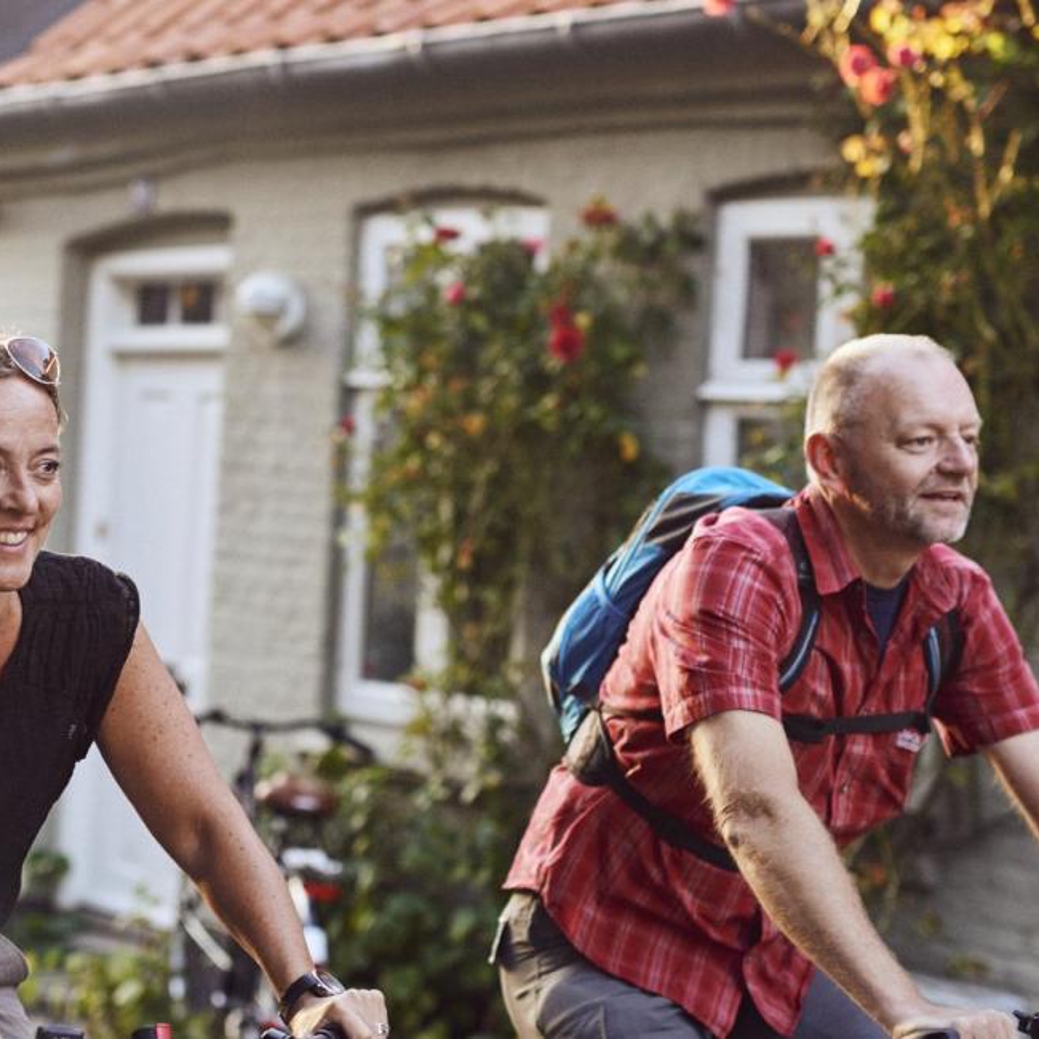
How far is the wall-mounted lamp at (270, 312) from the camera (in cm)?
953.9
